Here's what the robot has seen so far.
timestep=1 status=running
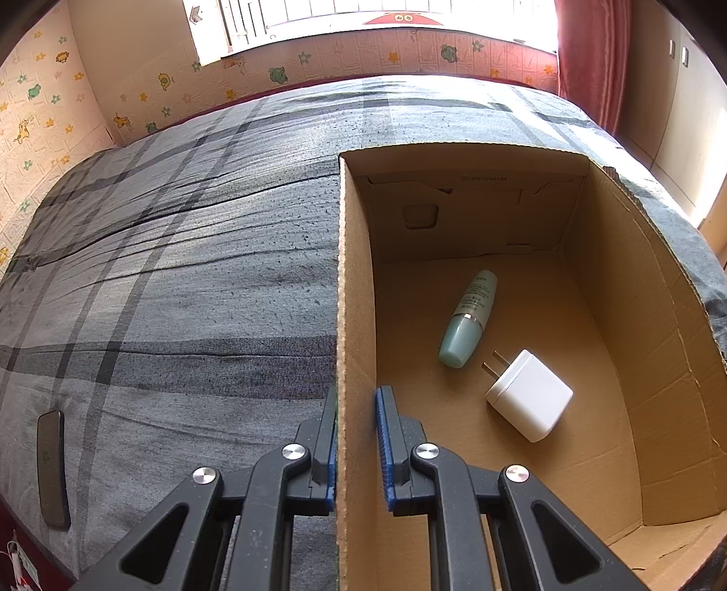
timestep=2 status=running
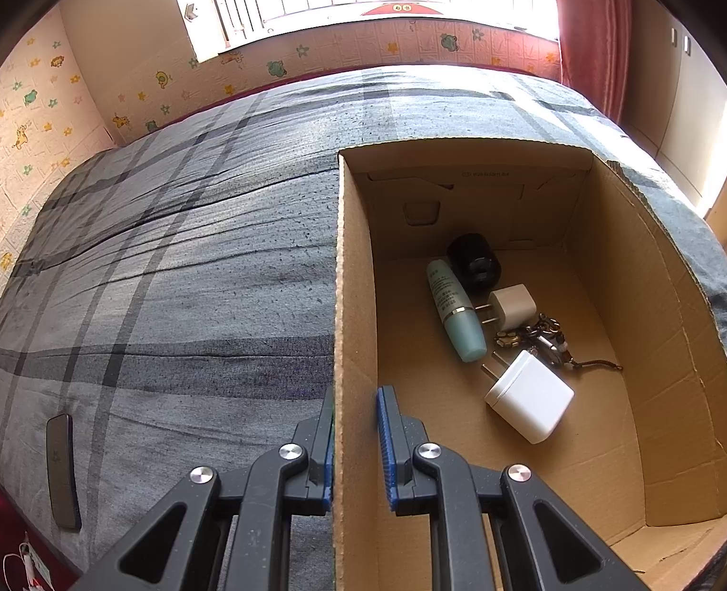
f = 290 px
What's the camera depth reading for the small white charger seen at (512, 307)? 0.192 m.
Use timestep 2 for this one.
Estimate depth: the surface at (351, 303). 0.121 m.
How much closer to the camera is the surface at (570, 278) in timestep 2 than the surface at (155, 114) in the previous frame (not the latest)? 0.720 m.
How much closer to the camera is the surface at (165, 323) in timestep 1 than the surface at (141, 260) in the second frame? 0.078 m.
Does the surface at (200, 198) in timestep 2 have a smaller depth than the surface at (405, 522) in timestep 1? No.
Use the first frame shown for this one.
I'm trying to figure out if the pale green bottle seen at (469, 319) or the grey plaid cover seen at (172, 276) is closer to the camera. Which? The pale green bottle.
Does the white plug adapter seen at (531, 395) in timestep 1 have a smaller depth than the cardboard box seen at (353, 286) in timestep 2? No.
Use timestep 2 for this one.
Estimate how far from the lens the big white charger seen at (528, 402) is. 0.149 m.
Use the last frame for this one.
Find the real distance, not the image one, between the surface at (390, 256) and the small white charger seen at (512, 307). 0.115 m.
